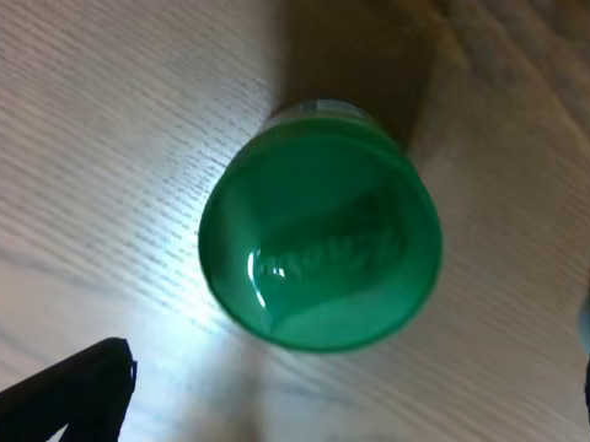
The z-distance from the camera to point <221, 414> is 24.6 cm.
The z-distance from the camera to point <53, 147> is 18.9 cm.
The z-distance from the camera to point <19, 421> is 6.7 cm.
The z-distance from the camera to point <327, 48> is 16.6 cm.
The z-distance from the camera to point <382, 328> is 11.9 cm.
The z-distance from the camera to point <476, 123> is 17.3 cm.
